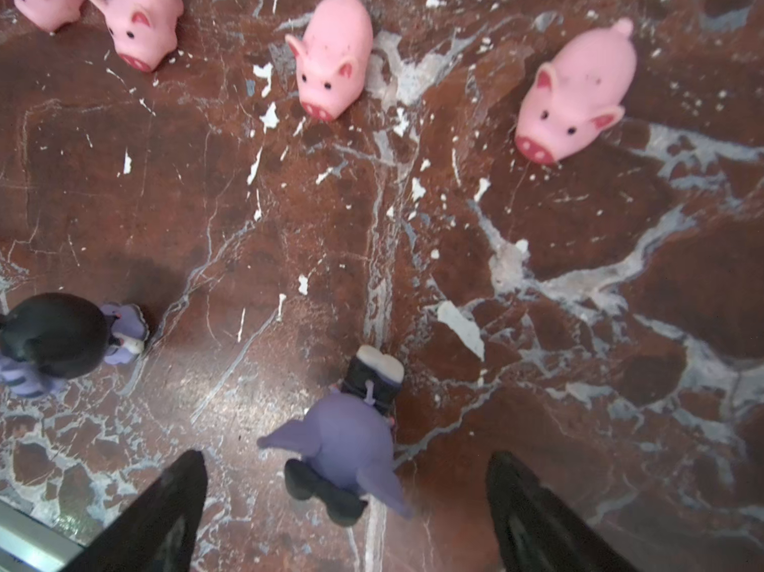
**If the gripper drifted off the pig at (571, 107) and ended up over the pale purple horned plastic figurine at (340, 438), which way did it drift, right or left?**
left

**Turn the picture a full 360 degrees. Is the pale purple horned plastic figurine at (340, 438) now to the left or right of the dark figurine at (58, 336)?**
right

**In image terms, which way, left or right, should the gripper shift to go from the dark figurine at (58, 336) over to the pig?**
right

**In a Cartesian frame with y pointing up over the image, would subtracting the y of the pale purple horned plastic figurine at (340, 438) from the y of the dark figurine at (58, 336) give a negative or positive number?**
positive

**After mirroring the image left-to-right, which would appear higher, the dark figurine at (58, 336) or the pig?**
the pig

